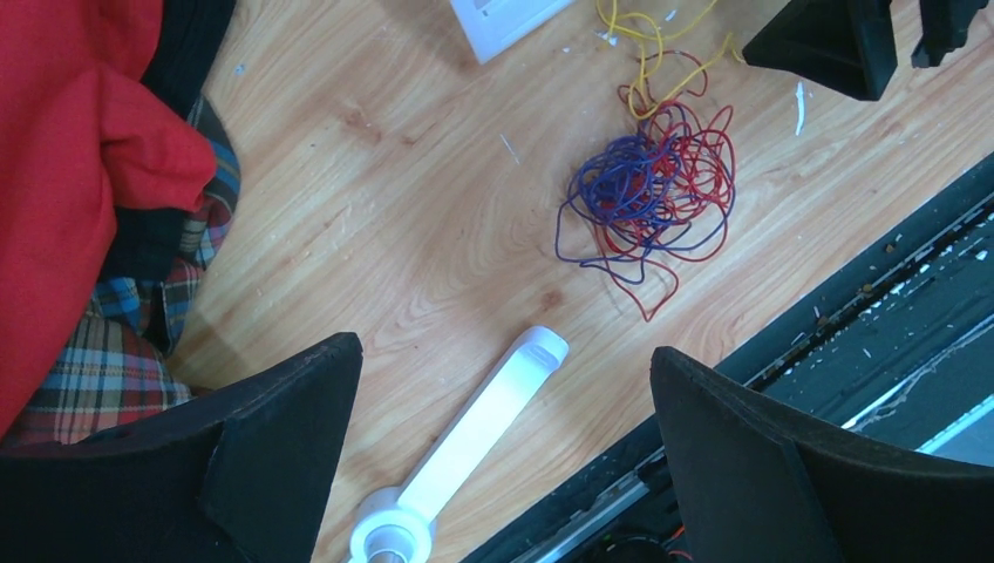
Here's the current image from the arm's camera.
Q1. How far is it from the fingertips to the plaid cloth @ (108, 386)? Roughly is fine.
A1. 23cm

